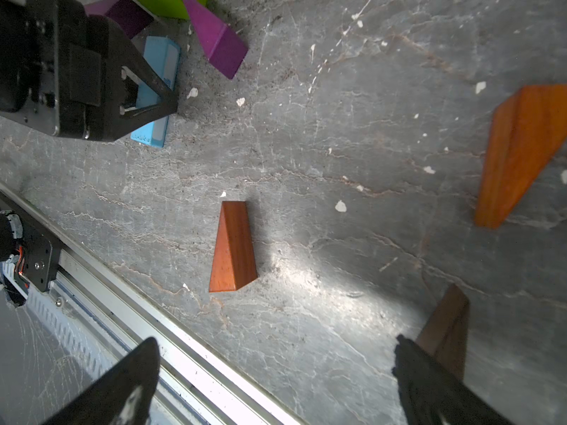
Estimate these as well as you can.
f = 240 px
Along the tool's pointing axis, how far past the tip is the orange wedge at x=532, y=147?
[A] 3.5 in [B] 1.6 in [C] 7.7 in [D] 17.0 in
[B]

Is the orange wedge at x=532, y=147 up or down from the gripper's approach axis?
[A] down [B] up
[B]

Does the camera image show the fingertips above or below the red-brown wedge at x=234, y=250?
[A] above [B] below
[B]

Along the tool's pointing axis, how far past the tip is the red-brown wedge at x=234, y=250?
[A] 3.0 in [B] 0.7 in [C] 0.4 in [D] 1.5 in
[A]

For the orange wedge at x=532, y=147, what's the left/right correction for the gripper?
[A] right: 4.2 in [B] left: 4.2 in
[A]

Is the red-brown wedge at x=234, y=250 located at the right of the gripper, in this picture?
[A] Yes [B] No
[B]

